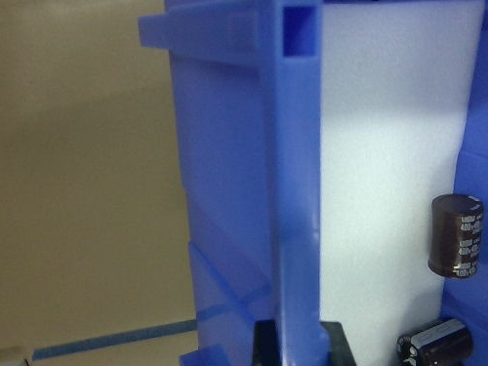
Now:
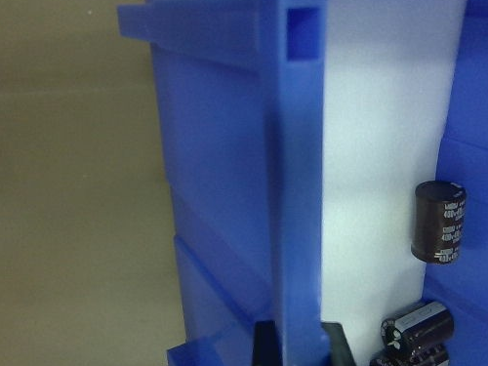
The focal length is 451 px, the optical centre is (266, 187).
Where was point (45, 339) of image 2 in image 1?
[99, 277]
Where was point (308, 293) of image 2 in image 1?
moved
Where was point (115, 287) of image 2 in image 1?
[161, 215]
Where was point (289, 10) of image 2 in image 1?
moved
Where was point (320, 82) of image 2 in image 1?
moved
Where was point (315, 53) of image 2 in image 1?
moved
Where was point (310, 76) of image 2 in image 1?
moved
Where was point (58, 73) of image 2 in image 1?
out of view
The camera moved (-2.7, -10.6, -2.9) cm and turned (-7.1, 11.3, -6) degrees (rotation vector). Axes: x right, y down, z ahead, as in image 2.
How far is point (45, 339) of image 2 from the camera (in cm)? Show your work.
Match in image 1: (99, 277)
Lens distortion: small
Without the rotation = (99, 277) rotated by (7.1, -11.3, 6) degrees = (-15, 202)
Disparity in y = 202 - 339 = -137 px
Pixels from centre = 202 - 187 = 15 px
Depth = (focal length * move down - pixels from centre * move ahead) / disparity = (451 * (-10.6) - 15 * (-2.9)) / (-137) = (-4780.6 - (-43.5)) / (-137) = -4737.1 / (-137) = 34.6 cm
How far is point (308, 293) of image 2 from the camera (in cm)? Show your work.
Match in image 1: it moved, so can't triangulate
Estimated depth: about 11.6 cm
